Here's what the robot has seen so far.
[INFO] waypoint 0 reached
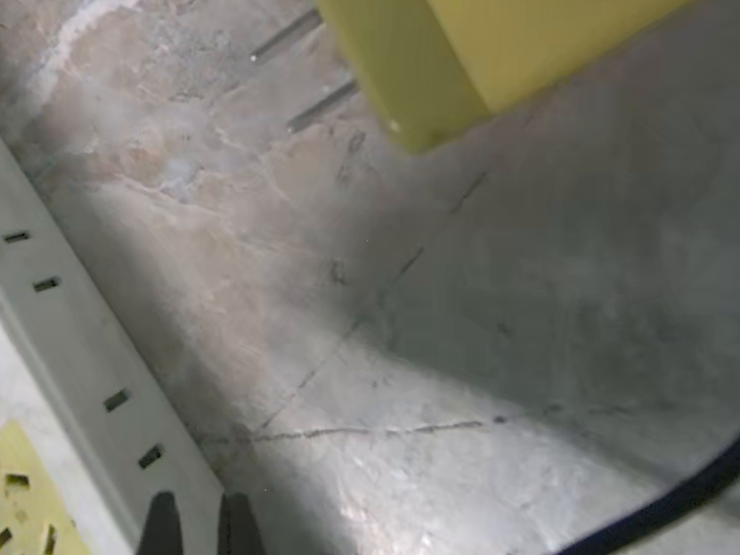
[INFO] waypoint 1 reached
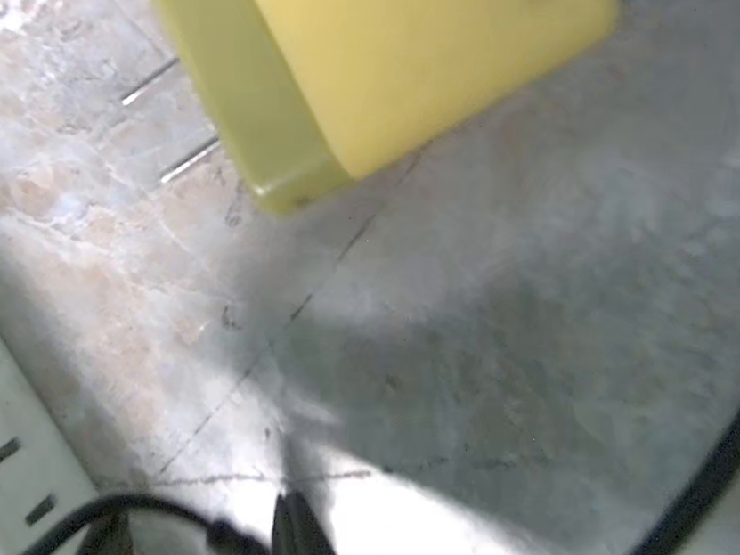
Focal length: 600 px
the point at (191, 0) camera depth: 6.8 cm
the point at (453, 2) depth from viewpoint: 6.6 cm
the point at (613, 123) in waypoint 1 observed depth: 9.2 cm
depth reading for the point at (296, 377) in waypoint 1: 11.1 cm
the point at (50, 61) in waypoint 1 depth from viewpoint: 10.5 cm
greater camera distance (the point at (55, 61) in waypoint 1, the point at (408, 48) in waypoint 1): The point at (55, 61) in waypoint 1
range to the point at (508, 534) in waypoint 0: 12.4 cm
